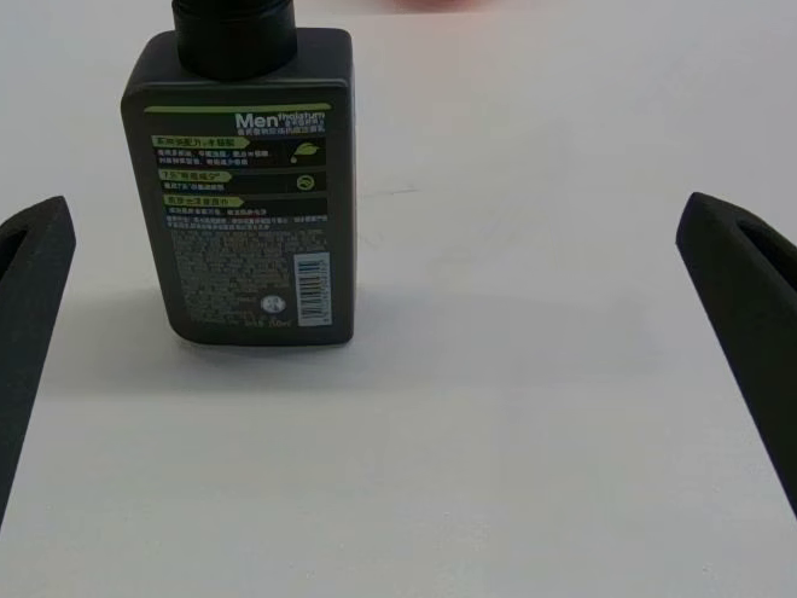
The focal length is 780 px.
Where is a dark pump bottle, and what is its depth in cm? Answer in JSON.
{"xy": [238, 94], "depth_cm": 20.7}
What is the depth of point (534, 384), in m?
0.26
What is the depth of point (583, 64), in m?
0.41
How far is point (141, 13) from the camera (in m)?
0.48
